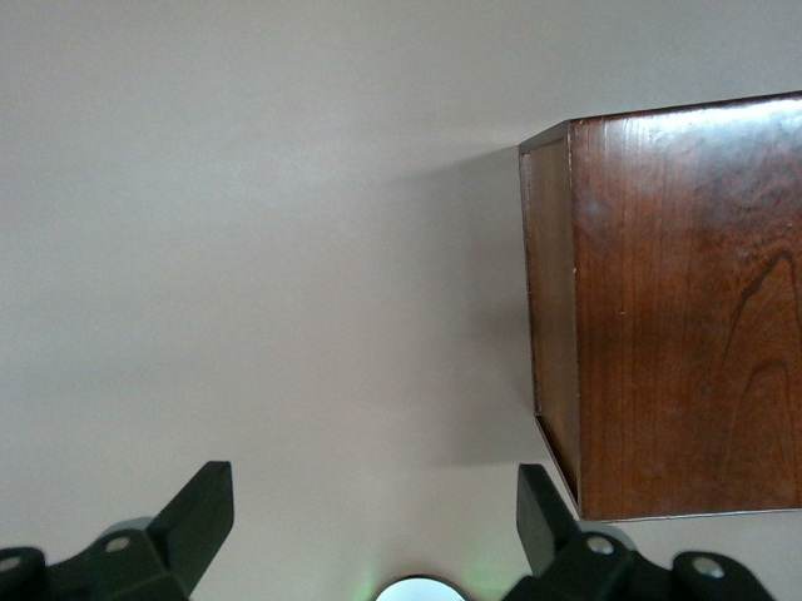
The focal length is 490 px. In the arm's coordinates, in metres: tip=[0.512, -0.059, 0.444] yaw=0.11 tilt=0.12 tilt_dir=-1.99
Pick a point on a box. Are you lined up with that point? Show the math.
Box: at (677, 302)
Where the gripper would land: (419, 285)
Error right in the picture ≈ 0.212 m
Error up in the picture ≈ 0.017 m (measured in the arm's xy plane; from this camera angle, the point appears below the landing spot)
Picture right, in the arm's axes = (cos(yaw), sin(yaw)) = (cos(0.11), sin(0.11)) = (0.994, 0.110)
Picture up, in the arm's axes = (-sin(yaw), cos(yaw)) = (-0.110, 0.994)
Move = error right × picture right + error up × picture up = 0.212 × (0.994, 0.110) + 0.017 × (-0.110, 0.994) = (0.209, 0.040) m
New position = tip + move = (0.512, -0.059) + (0.209, 0.040) = (0.721, -0.019) m
Length of the move = √(0.209² + 0.040²) = 0.213 m
Lined up (within 0.02 m)? 0.213 ≥ 0.02, so no
